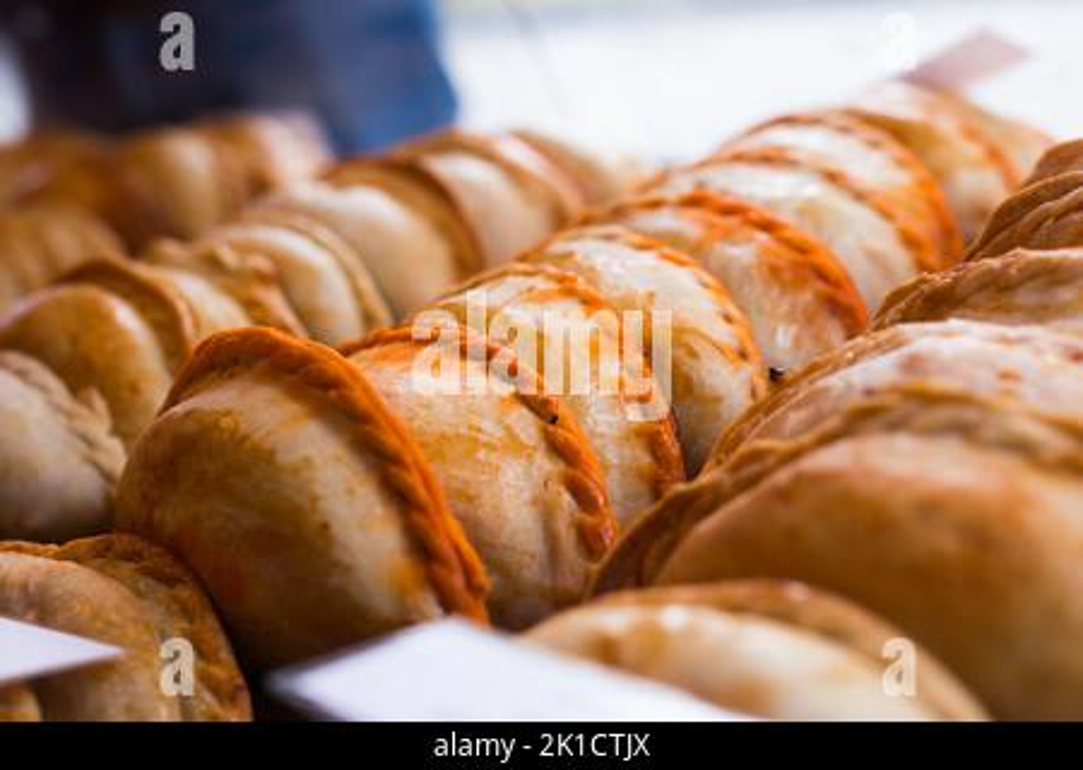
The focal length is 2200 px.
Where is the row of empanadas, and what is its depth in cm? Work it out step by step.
Position in the image: (494, 395)
Edge pixels: (169, 547), (934, 193)
Size in pixels = sqrt((934 - 169)^2 + (547 - 193)^2) = 843 px
Physical size: about 22.7 cm
Distance from the camera = focal length * physical size / size in pixels = 2200 * 22.7 / 843 = 59.2 cm
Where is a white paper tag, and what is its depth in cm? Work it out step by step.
Position in the image: (477, 684)
Edge pixels: (275, 674), (742, 718)
Size in pixels = sqrt((742 - 275)^2 + (718 - 674)^2) = 469 px
Physical size: about 9.3 cm
Distance from the camera = focal length * physical size / size in pixels = 2200 * 9.3 / 469 = 43.6 cm
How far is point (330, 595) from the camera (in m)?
0.542
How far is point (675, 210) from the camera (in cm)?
74.9
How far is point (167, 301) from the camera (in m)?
0.765
